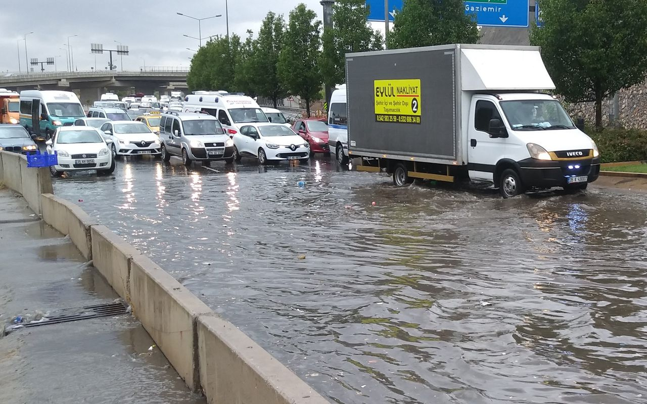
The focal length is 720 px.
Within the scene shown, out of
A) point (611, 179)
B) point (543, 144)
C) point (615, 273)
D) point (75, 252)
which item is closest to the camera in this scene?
point (615, 273)

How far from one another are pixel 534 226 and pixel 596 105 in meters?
10.7

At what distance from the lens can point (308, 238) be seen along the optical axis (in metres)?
11.3

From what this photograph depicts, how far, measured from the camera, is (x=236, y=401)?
14.4 feet

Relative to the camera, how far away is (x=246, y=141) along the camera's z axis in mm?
26844

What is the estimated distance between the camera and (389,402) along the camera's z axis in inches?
198

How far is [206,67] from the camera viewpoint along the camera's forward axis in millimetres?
74000

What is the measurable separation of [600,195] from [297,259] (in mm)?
7845

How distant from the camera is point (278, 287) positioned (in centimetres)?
827

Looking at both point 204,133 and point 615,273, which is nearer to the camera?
point 615,273

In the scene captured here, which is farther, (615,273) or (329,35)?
(329,35)

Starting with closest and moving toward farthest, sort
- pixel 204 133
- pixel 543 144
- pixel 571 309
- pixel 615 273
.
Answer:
1. pixel 571 309
2. pixel 615 273
3. pixel 543 144
4. pixel 204 133

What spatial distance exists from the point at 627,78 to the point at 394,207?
369 inches

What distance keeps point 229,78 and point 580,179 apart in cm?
5237

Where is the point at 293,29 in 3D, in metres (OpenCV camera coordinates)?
(-1.66, -9.74, 40.75)

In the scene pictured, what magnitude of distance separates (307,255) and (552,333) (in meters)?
4.32

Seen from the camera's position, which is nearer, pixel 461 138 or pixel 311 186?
pixel 461 138

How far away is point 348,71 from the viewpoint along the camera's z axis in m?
18.6

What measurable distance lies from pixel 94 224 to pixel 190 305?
448cm

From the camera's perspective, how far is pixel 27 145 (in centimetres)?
2692

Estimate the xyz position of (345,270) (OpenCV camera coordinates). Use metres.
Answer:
(0.27, 0.86, 9.00)

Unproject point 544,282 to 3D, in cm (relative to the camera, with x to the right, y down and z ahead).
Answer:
(247, 90, 809)

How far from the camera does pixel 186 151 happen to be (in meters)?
25.8
